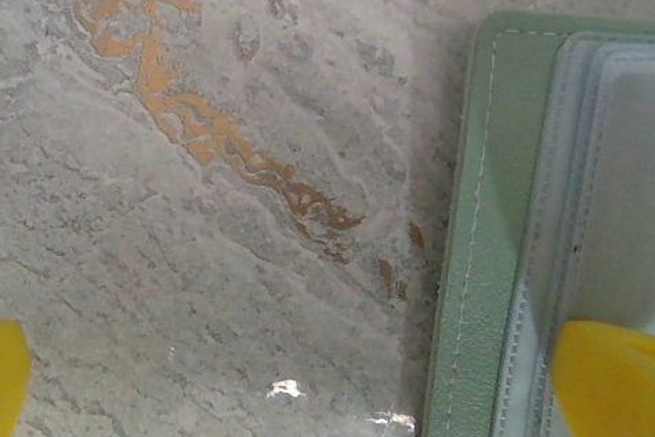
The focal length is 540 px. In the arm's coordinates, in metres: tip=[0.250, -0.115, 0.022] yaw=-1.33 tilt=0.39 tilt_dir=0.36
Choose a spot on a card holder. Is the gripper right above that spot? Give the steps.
Card holder: at (621, 238)
Spot straight below the gripper: (292, 329)
Offset right in the picture: about 0.056 m
Offset up in the picture: about 0.019 m
Picture right, in the arm's axes = (cos(yaw), sin(yaw)) = (cos(-1.33), sin(-1.33)) = (0.238, -0.971)
Picture up, in the arm's axes = (-sin(yaw), cos(yaw)) = (0.971, 0.238)
Move = offset right * picture right + offset up * picture up = 0.056 * (0.238, -0.971) + 0.019 * (0.971, 0.238) = (0.032, -0.050) m
Target = tip + move = (0.250, -0.115) + (0.032, -0.050) = (0.282, -0.165) m
Distance to move = sqrt(0.032^2 + (-0.050)^2) = 0.059 m
Lined up (within 0.02 m)? 0.059 >= 0.02, so no
